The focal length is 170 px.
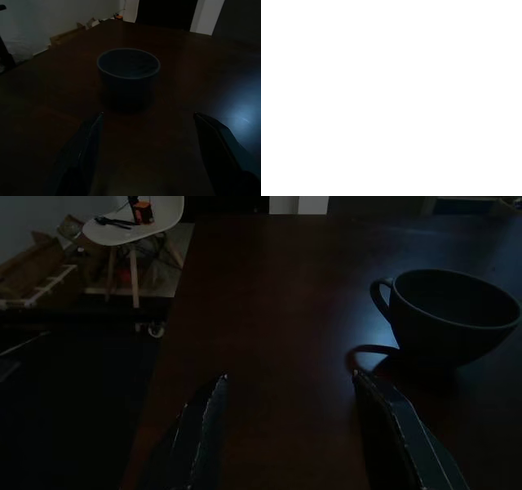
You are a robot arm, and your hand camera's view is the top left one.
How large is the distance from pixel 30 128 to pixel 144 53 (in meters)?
0.187

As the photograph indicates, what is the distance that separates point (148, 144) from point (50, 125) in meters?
0.129

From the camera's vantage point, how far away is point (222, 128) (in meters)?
0.082

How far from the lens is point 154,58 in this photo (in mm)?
243

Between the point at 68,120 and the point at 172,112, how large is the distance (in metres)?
0.147

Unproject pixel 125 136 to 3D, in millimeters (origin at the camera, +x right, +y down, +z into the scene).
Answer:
(-6, 50, 207)

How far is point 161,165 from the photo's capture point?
0.587ft

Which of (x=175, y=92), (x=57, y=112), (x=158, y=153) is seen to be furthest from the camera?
(x=175, y=92)

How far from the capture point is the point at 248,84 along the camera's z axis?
0.321 meters

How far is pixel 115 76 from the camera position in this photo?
206 millimetres

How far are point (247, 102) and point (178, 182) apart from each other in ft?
0.652

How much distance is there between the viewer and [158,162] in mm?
181

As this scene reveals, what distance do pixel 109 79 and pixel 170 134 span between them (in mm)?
105

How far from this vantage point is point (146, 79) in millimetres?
213

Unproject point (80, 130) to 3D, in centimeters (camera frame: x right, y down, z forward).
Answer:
(-2.5, 1.7, 8.3)

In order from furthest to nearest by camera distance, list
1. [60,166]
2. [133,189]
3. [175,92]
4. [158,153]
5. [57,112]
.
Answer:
[175,92]
[57,112]
[158,153]
[133,189]
[60,166]

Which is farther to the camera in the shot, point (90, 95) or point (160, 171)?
point (90, 95)

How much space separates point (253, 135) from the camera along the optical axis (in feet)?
0.722

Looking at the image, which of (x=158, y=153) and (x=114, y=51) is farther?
(x=114, y=51)

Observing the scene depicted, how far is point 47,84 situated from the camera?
0.932 ft

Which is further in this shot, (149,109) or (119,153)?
(149,109)

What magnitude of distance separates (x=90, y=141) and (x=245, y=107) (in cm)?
27.5

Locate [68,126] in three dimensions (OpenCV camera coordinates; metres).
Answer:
(-0.081, 0.039, 0.214)
